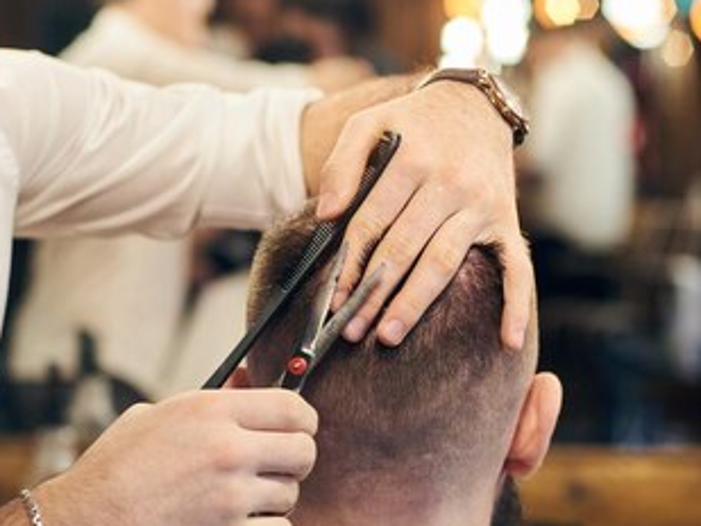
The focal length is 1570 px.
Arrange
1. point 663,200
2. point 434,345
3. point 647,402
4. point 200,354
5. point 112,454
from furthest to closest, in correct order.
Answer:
point 663,200 > point 647,402 > point 200,354 > point 434,345 > point 112,454

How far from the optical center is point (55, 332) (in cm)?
322

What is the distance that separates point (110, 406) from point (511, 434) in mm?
1772

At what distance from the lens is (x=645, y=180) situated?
12912 mm

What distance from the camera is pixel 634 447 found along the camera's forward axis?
10.8ft

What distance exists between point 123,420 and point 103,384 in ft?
6.50

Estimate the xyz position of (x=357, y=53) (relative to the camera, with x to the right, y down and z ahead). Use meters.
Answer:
(0.02, -0.65, 4.88)

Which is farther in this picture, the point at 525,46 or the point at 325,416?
the point at 525,46

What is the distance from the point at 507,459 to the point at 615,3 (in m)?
9.46

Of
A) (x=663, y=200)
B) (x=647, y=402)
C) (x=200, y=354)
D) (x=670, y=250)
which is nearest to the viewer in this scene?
(x=200, y=354)

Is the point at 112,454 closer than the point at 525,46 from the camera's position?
Yes

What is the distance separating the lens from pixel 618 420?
5665mm

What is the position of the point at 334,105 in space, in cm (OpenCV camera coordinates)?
(-2, -18, 178)

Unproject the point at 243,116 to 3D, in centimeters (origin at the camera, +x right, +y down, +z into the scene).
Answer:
(-12, -17, 180)

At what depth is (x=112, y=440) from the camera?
3.87ft

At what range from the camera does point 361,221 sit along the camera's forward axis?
1385 mm

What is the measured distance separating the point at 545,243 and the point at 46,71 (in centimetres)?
519

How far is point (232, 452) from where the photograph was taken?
1.14 meters

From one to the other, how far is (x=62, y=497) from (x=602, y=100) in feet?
19.4

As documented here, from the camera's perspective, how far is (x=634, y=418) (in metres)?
5.77

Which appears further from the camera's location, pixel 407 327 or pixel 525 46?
pixel 525 46

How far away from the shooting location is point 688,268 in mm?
8436

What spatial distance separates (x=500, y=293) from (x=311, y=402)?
0.20 meters
